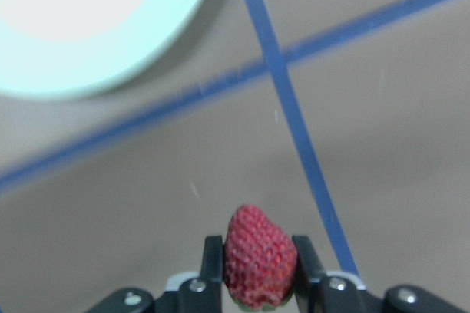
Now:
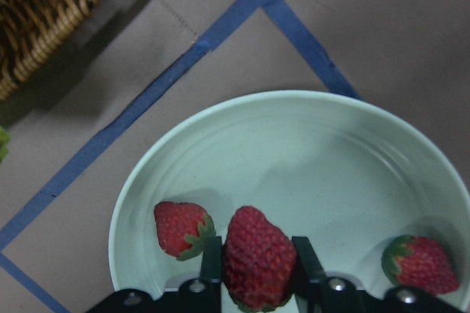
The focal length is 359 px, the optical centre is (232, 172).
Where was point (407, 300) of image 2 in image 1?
on the gripper
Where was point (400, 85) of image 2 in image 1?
out of view
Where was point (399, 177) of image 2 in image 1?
out of view
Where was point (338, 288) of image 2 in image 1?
on the gripper
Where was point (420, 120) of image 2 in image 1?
out of view
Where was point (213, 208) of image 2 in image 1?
out of view
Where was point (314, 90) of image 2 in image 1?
out of view
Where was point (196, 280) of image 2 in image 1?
on the gripper
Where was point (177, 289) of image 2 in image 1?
on the gripper
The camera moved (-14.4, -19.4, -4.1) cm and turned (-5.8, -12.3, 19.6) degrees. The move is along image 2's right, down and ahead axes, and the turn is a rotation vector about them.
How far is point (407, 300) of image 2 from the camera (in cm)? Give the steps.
Match in image 1: it moves with the camera, so can't triangulate
Estimated depth ≈ 10.3 cm
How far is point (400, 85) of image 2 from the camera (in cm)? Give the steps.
Match in image 1: out of view, so can't triangulate
Estimated depth ≈ 18.1 cm
